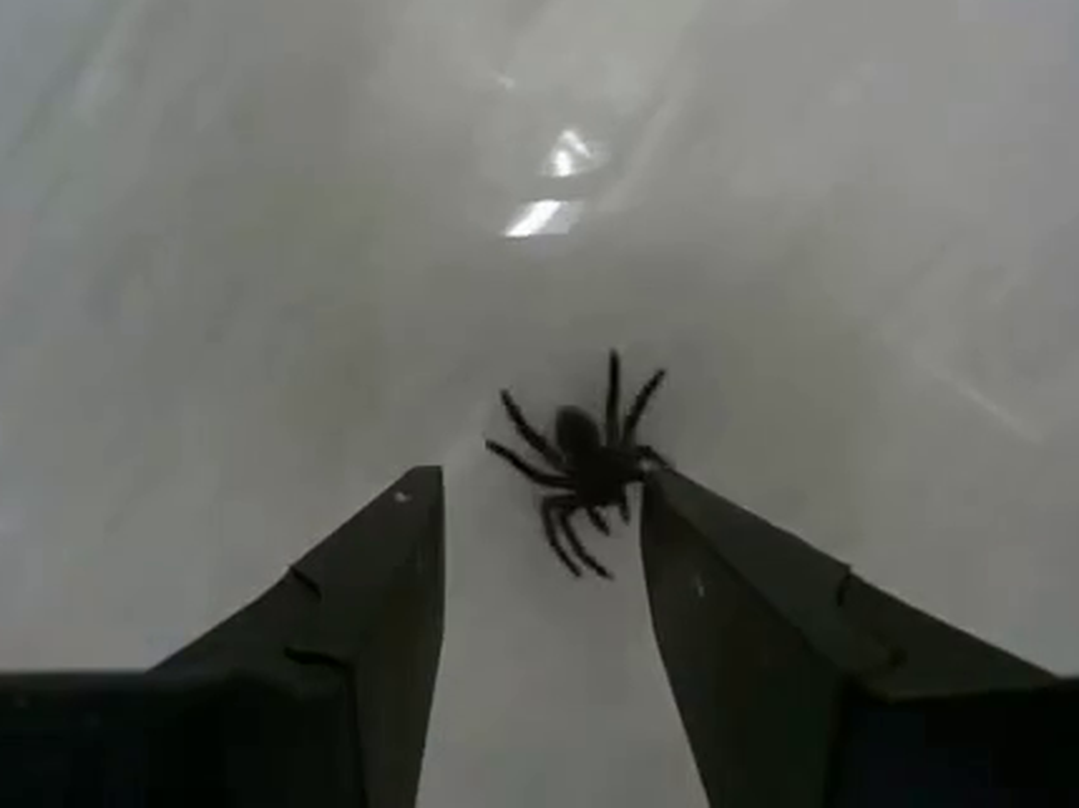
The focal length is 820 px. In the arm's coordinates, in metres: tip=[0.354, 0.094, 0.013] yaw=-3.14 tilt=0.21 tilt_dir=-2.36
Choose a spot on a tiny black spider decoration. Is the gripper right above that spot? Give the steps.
Tiny black spider decoration: at (579, 461)
Going straight down, the gripper lands at: (520, 462)
Gap right in the picture: about 0.009 m
Gap up in the picture: about -0.001 m
Picture right, in the arm's axes = (cos(yaw), sin(yaw)) = (cos(-3.14), sin(-3.14)) = (-1.000, -0.002)
Picture up, in the arm's axes = (-sin(yaw), cos(yaw)) = (0.002, -1.000)
Move = gap right * picture right + gap up * picture up = 0.009 * (-1.000, -0.002) + (-0.001) * (0.002, -1.000) = (-0.009, 0.001) m
Goal = tip + move = (0.354, 0.094) + (-0.009, 0.001) = (0.345, 0.095) m
Distance to move = sqrt((-0.009)^2 + 0.001^2) = 0.009 m
Lined up (within 0.02 m)? 0.009 < 0.02, so yes
